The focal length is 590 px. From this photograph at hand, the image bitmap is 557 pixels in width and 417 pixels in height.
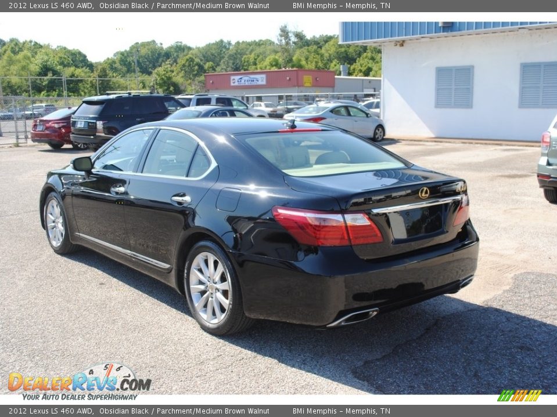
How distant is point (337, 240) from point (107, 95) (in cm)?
1616

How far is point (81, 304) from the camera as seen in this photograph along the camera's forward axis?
5044 mm

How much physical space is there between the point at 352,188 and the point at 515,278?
2.58 meters

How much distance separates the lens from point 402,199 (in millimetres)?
3894

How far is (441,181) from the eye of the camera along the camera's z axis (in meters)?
4.20

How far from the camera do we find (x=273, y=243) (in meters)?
3.82

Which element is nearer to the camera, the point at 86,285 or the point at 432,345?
the point at 432,345

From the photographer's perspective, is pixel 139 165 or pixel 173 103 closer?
pixel 139 165

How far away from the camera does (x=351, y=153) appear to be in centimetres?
484

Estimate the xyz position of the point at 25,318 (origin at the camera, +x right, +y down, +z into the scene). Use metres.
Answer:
(-2.02, 0.88, 4.73)

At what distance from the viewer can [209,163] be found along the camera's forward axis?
179 inches

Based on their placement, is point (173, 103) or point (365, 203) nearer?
point (365, 203)

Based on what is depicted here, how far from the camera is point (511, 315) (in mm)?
4632

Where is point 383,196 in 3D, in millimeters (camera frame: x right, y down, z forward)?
(677, -79, 3814)

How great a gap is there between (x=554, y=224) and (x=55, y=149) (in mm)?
17864

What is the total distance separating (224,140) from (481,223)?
4609 mm

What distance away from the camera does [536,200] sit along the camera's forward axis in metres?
9.45

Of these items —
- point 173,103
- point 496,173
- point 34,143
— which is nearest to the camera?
point 496,173

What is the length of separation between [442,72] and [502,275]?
18305 mm

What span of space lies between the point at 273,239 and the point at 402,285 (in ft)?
2.90

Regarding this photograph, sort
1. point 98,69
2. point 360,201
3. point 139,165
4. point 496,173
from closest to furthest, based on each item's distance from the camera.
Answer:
1. point 360,201
2. point 139,165
3. point 496,173
4. point 98,69

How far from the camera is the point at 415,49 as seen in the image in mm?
23322

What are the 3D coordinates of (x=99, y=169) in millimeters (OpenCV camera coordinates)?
(-1783, -392, 5887)
